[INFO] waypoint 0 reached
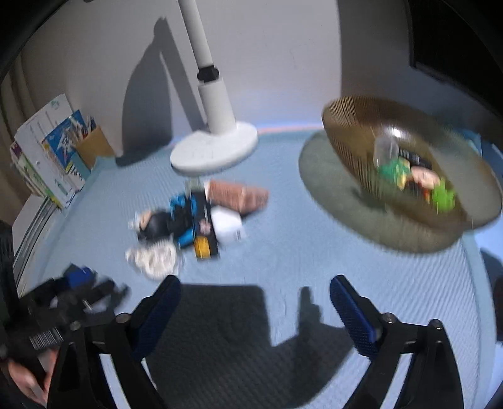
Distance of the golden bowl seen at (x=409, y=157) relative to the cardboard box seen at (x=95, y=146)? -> Around 67.8 centimeters.
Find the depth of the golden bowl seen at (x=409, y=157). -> Close to 21.0 centimeters.
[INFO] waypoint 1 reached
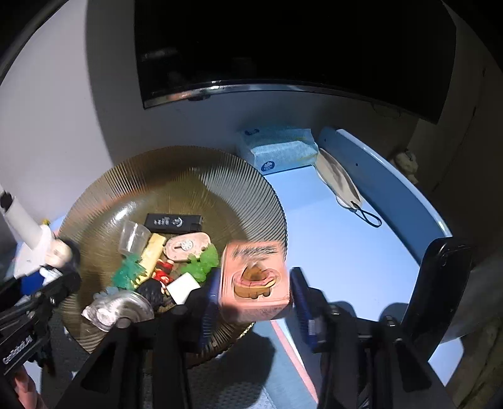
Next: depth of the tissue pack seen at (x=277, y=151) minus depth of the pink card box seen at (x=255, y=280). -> by 21.0 centimeters
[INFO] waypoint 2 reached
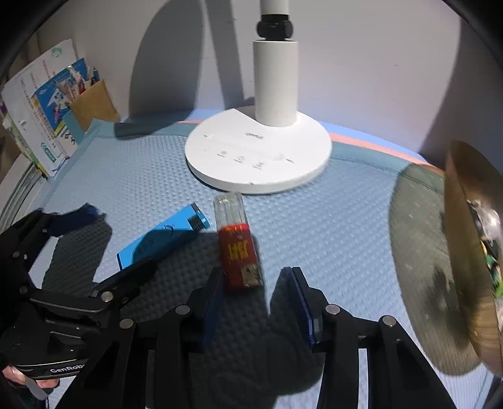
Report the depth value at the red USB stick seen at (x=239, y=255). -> The red USB stick seen at (x=239, y=255) sits about 12.4 centimeters away.
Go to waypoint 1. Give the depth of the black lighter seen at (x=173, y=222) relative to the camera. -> 23.5 centimeters from the camera.
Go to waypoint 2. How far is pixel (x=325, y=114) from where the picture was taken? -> About 22.7 centimeters from the camera.
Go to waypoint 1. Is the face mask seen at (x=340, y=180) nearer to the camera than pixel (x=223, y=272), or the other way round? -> Pixel (x=223, y=272), I think.
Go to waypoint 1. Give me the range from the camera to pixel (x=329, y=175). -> Estimated at 34.1 centimeters.
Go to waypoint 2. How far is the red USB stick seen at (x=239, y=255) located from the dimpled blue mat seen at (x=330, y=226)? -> I'd say 7.3 centimeters.
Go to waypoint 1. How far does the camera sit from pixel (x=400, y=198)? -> Depth: 24.8 centimeters.
